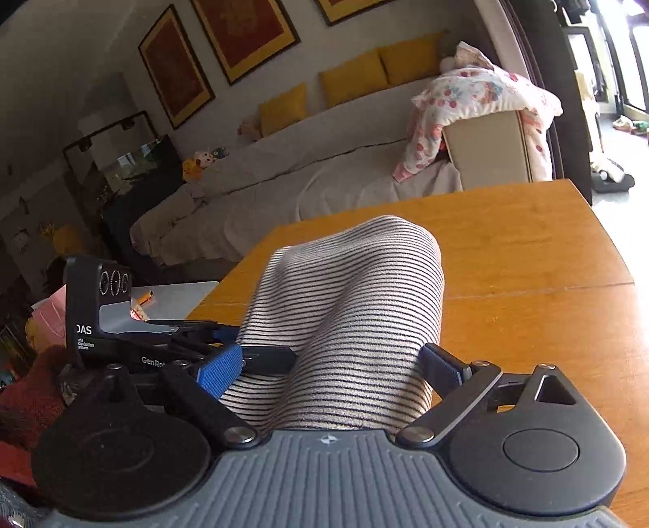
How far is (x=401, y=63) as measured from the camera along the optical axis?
1254mm

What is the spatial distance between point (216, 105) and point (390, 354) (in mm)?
2527

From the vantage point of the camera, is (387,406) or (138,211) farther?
(138,211)

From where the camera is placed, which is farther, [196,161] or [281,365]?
[196,161]

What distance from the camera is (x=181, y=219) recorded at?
6.927 feet

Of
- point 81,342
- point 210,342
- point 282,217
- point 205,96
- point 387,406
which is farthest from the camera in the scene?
point 205,96

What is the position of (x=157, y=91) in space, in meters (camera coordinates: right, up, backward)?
(-1.640, 1.768, -2.177)

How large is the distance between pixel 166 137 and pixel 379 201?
8.442 feet

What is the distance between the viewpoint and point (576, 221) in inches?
10.46

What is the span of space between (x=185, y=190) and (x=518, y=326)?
2.655m

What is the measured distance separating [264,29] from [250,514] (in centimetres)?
223.8

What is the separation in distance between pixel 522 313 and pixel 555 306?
0.032m

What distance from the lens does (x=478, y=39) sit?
33.54 inches

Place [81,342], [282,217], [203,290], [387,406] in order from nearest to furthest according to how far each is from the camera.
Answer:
[387,406] → [81,342] → [203,290] → [282,217]

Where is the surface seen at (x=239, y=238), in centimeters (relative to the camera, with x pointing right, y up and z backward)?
(-43.0, 17.7, -142.6)

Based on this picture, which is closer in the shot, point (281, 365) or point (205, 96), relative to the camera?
point (281, 365)

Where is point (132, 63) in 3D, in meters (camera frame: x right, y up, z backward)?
(-2.044, 2.203, -2.067)

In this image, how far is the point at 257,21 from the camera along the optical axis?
1.451m

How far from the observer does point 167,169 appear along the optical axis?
248.3 cm

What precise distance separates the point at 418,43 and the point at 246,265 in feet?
4.698

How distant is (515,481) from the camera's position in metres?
0.037

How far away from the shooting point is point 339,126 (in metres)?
1.552

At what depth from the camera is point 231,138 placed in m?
2.153
